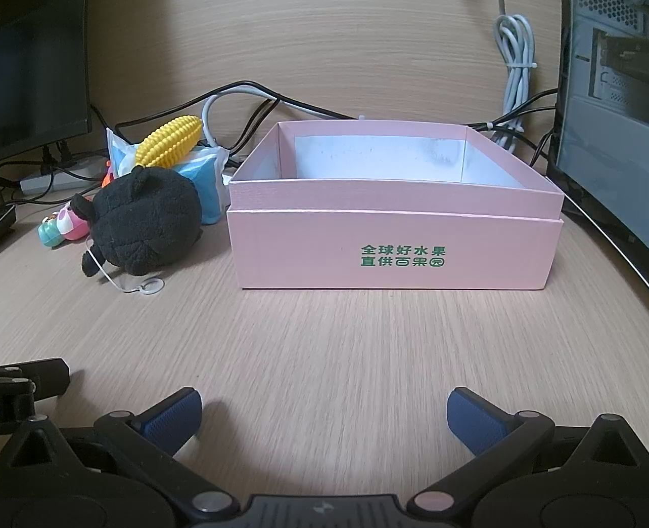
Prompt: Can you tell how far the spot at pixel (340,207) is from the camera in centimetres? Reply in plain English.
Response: It's 19.8 centimetres away.

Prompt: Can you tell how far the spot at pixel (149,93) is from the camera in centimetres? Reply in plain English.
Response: It's 46.2 centimetres away.

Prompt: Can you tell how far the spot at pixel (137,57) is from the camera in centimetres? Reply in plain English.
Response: It's 43.6 centimetres away.

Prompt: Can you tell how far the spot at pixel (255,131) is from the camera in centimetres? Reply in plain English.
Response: It's 48.1 centimetres away.

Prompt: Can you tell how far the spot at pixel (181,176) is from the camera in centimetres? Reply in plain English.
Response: It's 23.6 centimetres away.

